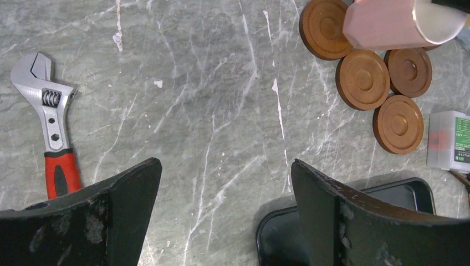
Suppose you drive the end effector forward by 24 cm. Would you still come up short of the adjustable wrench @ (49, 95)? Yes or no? No
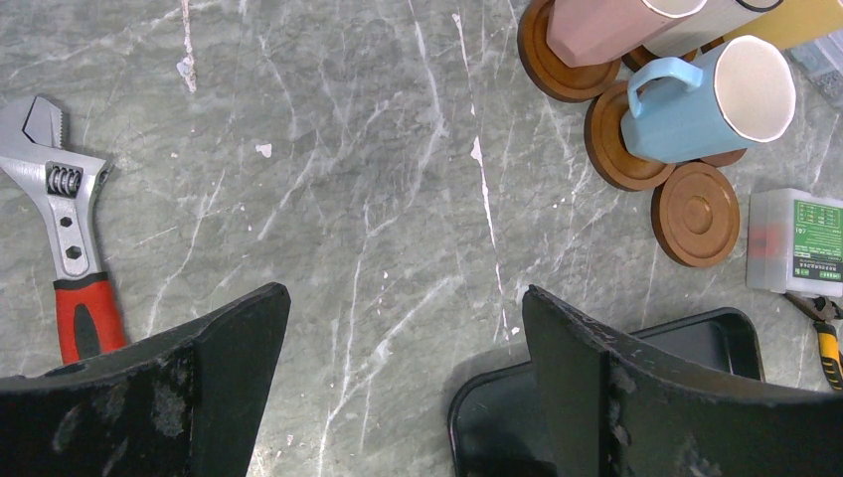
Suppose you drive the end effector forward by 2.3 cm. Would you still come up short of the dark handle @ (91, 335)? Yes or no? Yes
